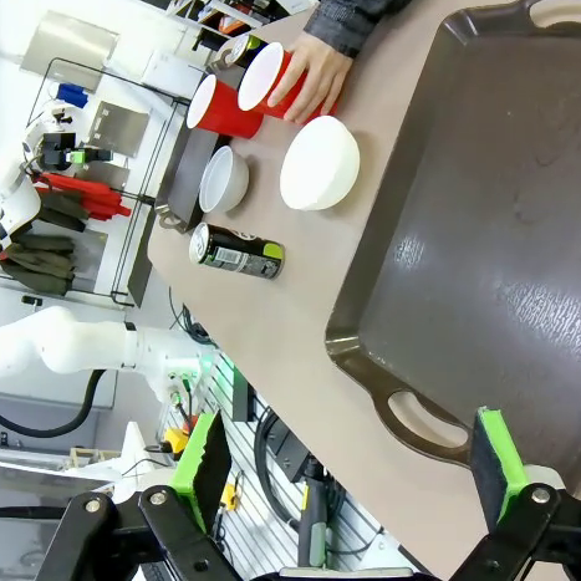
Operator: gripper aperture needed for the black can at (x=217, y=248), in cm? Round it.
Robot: 5 cm.
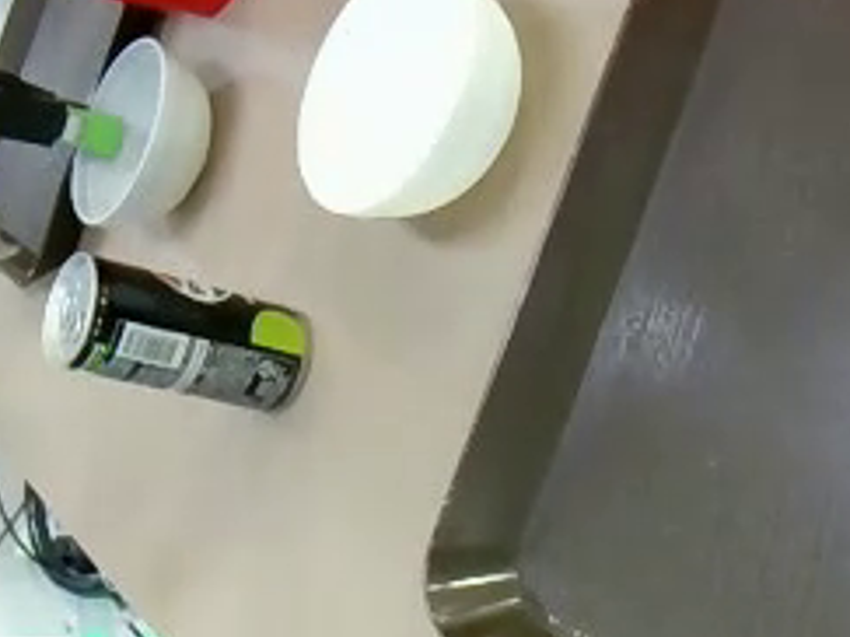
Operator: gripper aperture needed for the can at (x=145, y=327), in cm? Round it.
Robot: 5 cm.
